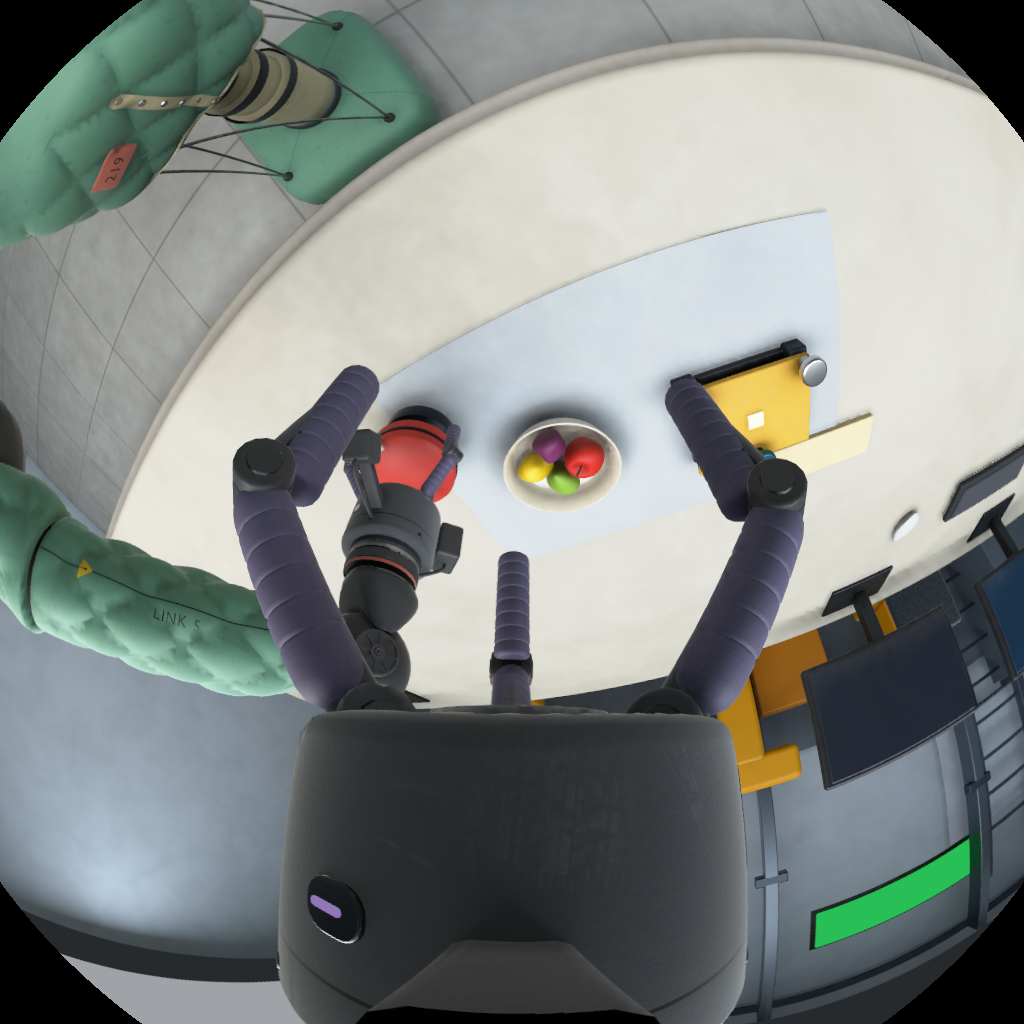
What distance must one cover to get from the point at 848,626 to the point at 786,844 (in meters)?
1.902

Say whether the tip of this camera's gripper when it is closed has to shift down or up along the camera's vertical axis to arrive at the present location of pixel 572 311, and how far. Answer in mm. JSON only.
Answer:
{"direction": "up", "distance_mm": 192}

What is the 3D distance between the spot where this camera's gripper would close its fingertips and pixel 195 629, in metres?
0.197

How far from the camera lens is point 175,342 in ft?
3.364

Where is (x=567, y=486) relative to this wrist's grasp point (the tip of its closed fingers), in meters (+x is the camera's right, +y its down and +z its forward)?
(0.068, -0.014, 0.353)

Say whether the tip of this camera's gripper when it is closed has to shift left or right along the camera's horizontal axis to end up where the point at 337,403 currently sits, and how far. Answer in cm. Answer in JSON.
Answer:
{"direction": "left", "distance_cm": 4.6}

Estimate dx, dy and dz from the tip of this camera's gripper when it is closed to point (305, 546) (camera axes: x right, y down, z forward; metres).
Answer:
(-0.041, 0.025, -0.065)

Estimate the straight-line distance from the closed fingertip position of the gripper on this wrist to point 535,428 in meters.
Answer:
0.312

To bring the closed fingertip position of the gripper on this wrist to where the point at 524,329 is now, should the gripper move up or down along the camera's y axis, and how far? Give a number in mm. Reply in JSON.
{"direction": "up", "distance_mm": 177}

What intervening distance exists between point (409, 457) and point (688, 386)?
1.174 feet

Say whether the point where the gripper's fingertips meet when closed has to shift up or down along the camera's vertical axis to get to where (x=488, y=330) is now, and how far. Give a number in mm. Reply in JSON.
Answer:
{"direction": "up", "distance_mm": 177}

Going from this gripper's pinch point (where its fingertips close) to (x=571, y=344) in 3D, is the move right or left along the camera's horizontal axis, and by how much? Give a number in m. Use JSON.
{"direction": "right", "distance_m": 0.063}

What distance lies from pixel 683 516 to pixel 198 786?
437.4cm

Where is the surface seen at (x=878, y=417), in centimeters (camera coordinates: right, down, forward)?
(60.8, -15.7, 40.8)

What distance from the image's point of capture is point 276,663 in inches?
7.12

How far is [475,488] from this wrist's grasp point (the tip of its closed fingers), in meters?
0.431

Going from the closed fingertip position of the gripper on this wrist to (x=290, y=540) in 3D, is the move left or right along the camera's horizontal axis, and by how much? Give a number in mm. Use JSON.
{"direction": "left", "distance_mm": 43}

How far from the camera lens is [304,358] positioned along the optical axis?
0.397 m

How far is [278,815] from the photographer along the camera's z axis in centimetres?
258.9

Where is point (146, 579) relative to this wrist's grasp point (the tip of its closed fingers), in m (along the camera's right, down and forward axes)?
(-0.208, 0.057, 0.013)
